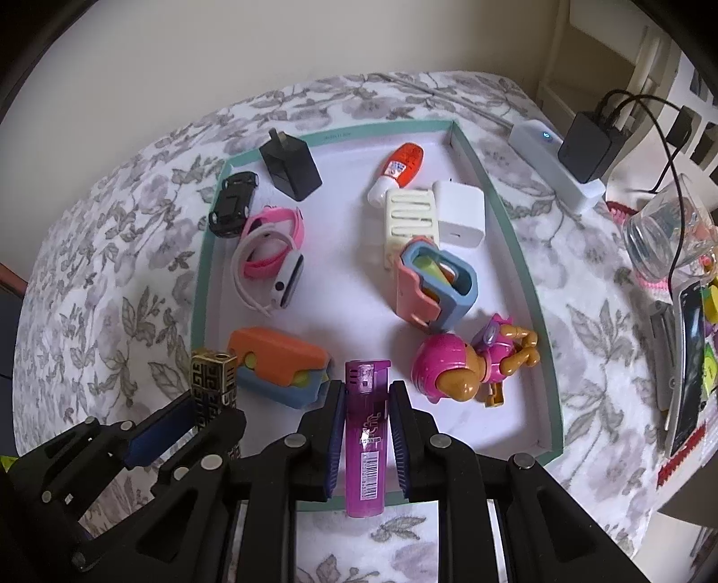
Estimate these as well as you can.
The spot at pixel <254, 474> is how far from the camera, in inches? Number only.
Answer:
2.7
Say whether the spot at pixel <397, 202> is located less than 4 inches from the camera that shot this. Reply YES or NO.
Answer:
NO
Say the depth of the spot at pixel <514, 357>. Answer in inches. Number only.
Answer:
5.6
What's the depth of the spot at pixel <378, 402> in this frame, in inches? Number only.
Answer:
4.6
